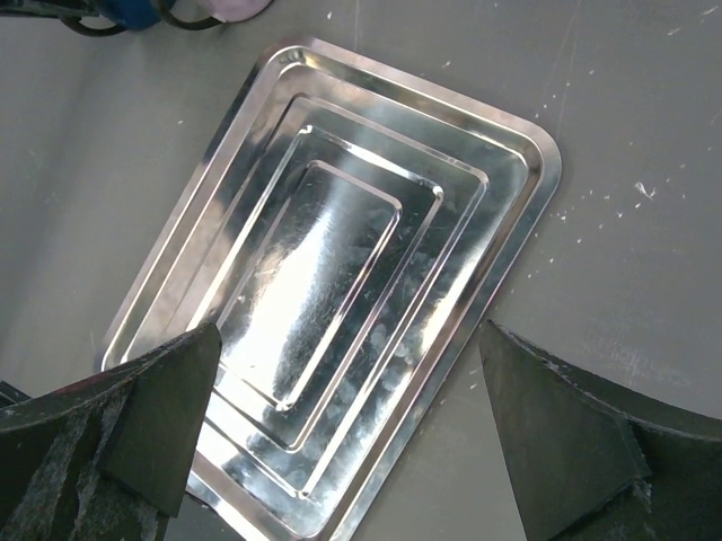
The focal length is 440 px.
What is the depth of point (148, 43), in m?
0.423
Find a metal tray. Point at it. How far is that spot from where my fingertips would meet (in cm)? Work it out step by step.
Where the fingertips would meet: pixel (349, 334), depth ≈ 14.9 cm
Metal tray: pixel (357, 211), depth ≈ 33.1 cm
Forward = object depth − fingertip depth = 33.1 − 14.9 = 18.2 cm
Right of the fingertips ≈ 0.1 cm
Down from the fingertips ≈ -6.7 cm
Total distance = √(forward² + right² + down²) = √(18.2² + 0.1² + (-6.7)²) = 19.4 cm
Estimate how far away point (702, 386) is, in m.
0.251
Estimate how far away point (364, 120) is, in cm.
34.0
